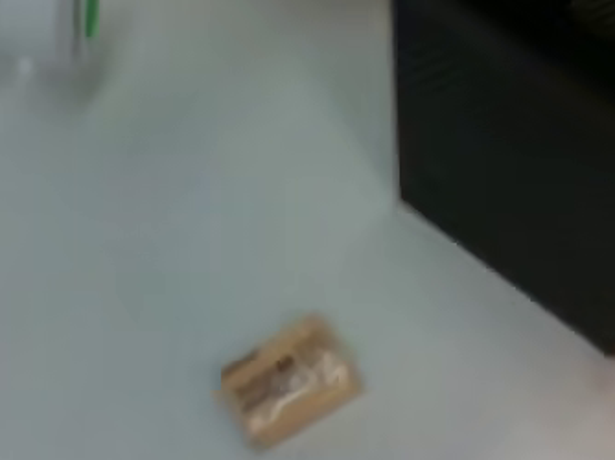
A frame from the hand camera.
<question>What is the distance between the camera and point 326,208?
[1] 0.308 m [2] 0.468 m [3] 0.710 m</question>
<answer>[1]</answer>
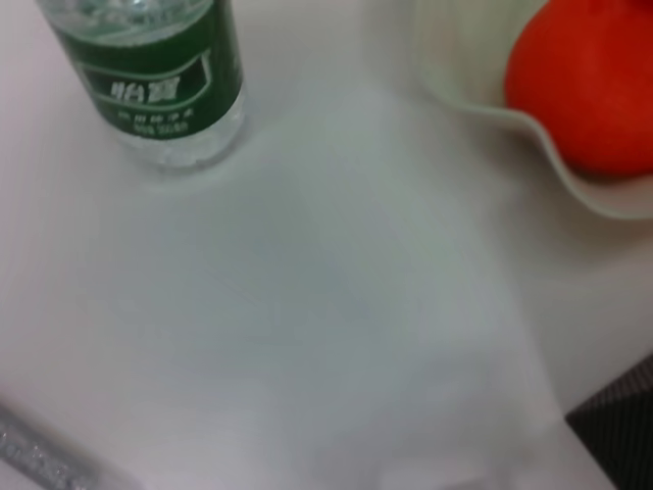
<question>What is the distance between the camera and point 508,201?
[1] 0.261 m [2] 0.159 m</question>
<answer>[1]</answer>
